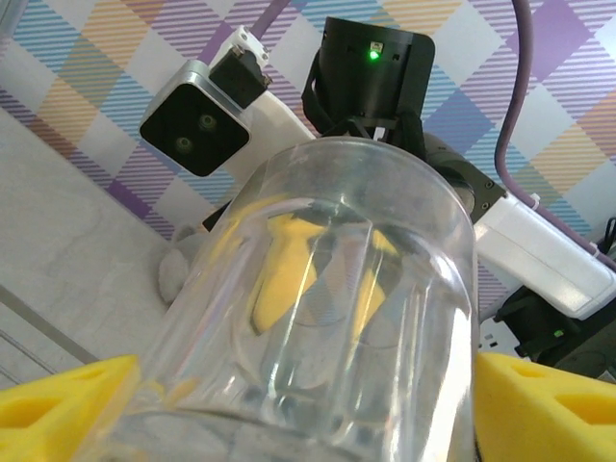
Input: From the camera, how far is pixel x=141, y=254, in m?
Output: 0.600
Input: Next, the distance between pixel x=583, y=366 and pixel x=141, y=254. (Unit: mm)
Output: 587
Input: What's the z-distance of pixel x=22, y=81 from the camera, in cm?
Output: 66.6
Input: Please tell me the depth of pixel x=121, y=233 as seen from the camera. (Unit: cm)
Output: 60.2
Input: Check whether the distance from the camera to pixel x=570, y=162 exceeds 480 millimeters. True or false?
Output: True
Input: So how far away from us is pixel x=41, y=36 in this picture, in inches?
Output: 25.0
